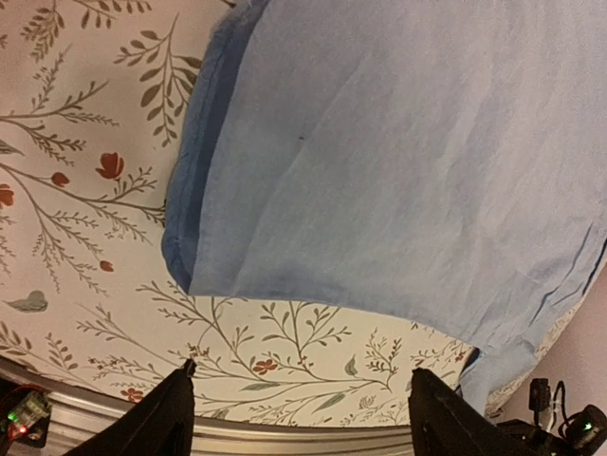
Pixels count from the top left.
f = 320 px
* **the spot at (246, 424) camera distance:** 0.226 meters
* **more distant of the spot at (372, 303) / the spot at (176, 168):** the spot at (372, 303)
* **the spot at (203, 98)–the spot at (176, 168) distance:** 0.032 meters
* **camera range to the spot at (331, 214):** 0.170 meters
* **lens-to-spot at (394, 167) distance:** 0.173 meters
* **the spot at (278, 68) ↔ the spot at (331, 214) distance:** 0.079 meters
